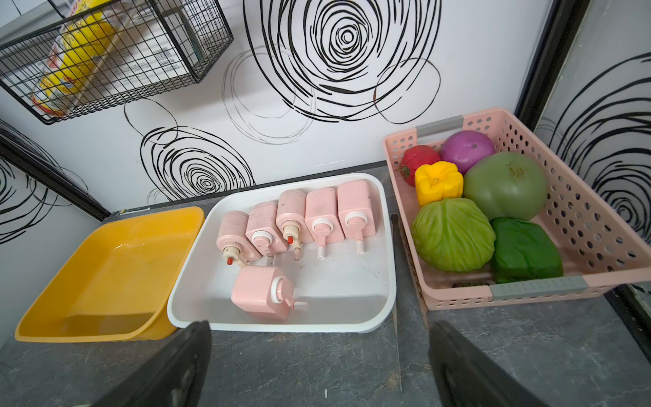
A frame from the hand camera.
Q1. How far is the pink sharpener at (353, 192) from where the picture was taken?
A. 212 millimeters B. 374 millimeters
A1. B

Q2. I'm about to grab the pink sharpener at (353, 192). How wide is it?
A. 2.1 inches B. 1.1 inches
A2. A

